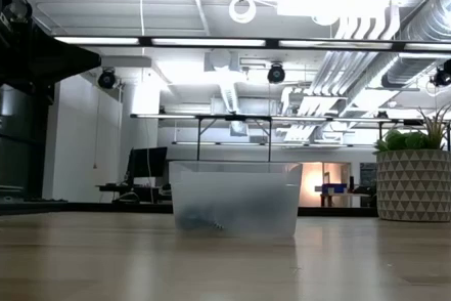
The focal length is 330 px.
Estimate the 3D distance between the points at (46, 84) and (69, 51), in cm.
5.6
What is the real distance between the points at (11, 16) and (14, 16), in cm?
0.6
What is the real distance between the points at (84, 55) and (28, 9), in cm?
10.4
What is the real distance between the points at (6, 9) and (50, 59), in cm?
7.6
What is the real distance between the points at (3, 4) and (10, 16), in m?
0.06
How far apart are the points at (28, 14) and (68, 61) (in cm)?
10.2
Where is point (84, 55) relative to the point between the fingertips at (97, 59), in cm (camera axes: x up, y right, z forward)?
0.1, -1.1, -1.2
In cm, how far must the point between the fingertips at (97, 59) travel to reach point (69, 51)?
3.2
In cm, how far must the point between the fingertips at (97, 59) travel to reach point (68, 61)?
3.5
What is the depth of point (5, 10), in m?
0.39
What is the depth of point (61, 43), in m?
0.40
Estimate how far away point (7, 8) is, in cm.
38.9
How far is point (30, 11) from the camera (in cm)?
43.1
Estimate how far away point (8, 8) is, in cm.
39.1
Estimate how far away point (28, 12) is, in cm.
43.0
